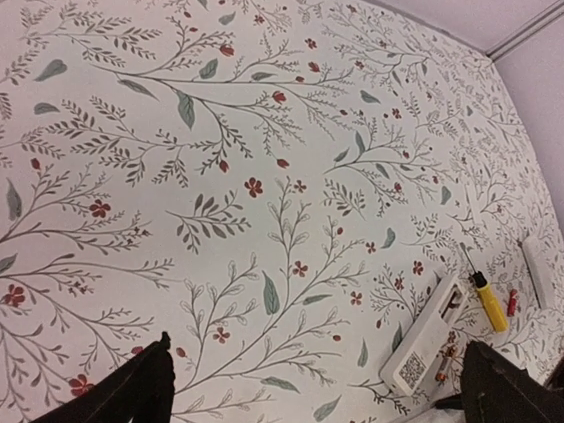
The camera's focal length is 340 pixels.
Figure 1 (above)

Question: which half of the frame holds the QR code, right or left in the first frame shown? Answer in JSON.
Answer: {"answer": "right"}

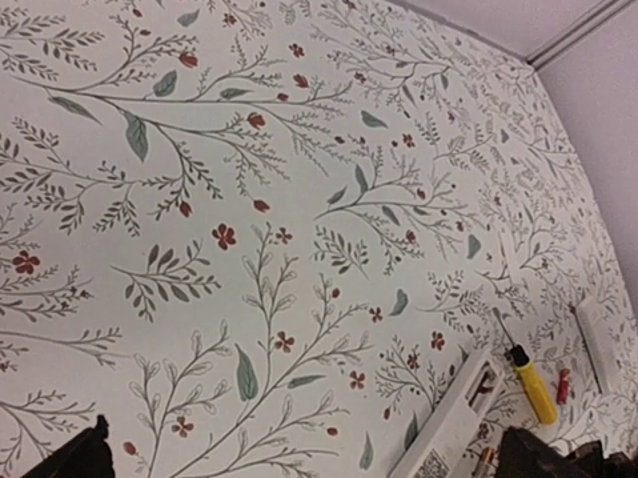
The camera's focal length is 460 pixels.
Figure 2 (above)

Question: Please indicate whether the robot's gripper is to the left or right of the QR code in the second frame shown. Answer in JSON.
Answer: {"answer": "left"}

